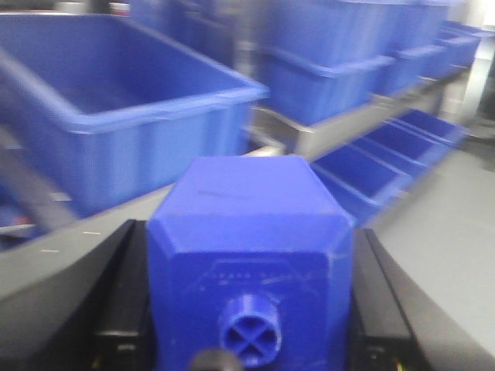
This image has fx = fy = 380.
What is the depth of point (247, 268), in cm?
7.7
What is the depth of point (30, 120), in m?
0.582
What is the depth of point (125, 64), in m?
0.928
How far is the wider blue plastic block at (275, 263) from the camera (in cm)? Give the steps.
Real size ≈ 4.3 cm
Opposite edges: (148, 263), (351, 263)
Apparent size = 351 - 148 = 203 px
Depth = focal length × real size / apparent size = 380 × 4.3 / 203 = 8.0 cm
